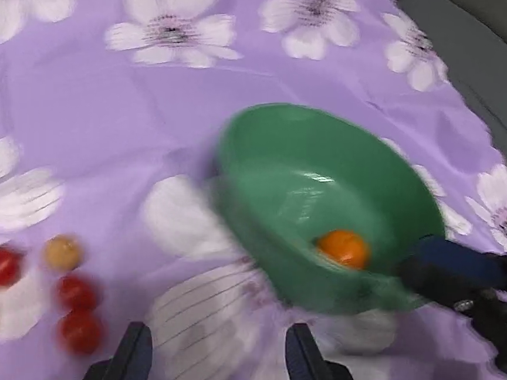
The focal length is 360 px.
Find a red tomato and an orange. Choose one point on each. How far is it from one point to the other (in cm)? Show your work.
Red tomato: pixel (80, 330), depth ≈ 19.6 cm
Orange: pixel (347, 248), depth ≈ 27.2 cm
Offset across the image ≈ 18.8 cm
Depth offset = 27.2 - 19.6 = 7.6 cm
Distance = sqrt(offset across the image^2 + depth offset^2) = sqrt(18.8^2 + 7.6^2) = 20.3 cm
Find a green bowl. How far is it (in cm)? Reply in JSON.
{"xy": [301, 174], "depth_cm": 36.4}
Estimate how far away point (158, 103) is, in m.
0.39
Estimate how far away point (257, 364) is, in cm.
22.0
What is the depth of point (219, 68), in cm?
51.2
